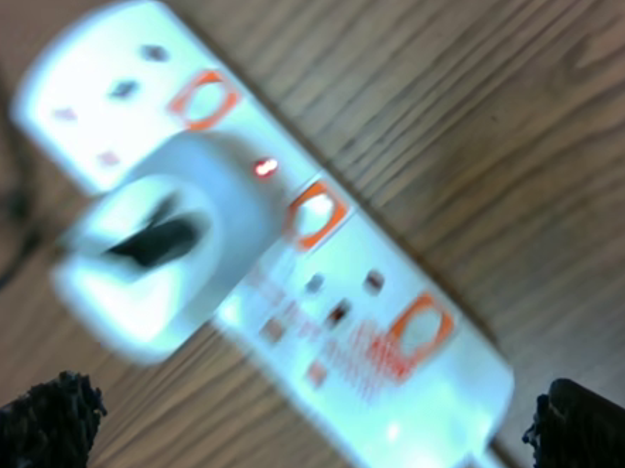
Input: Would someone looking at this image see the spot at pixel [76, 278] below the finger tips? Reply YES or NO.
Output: NO
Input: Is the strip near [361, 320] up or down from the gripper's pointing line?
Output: down
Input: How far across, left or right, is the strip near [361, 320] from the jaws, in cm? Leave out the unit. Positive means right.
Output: +1.3
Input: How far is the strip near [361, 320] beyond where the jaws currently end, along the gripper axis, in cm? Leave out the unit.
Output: 6.0
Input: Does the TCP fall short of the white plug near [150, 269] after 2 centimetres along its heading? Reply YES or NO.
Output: YES
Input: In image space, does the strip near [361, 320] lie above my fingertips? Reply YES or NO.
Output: YES
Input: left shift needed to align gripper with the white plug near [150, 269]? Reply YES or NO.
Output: YES
